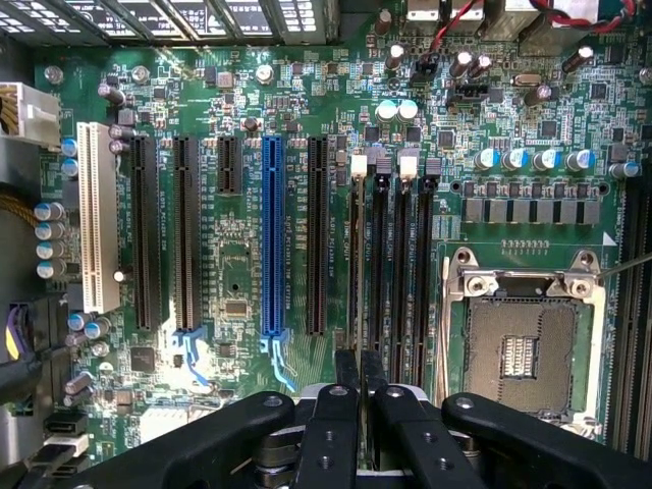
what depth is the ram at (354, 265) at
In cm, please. 18.4 cm
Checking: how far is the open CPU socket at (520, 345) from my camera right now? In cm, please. 18.6 cm
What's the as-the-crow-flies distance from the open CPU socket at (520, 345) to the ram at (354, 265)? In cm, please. 8.6 cm
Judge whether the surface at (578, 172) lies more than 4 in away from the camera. Yes
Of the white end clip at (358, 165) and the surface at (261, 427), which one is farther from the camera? The white end clip at (358, 165)
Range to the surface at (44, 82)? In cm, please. 18.4 cm
